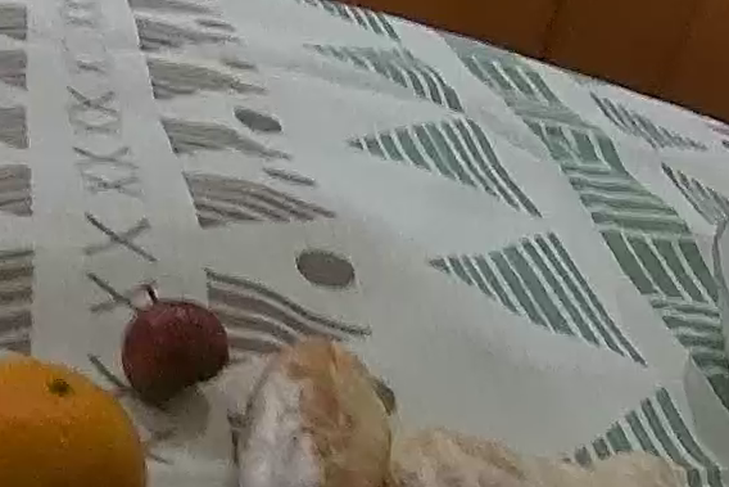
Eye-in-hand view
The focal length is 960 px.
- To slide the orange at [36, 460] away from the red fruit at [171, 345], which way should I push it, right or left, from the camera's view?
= left
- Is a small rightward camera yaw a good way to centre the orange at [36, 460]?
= no
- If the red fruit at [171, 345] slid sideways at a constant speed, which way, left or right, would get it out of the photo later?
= right
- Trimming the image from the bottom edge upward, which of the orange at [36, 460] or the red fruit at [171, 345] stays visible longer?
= the red fruit
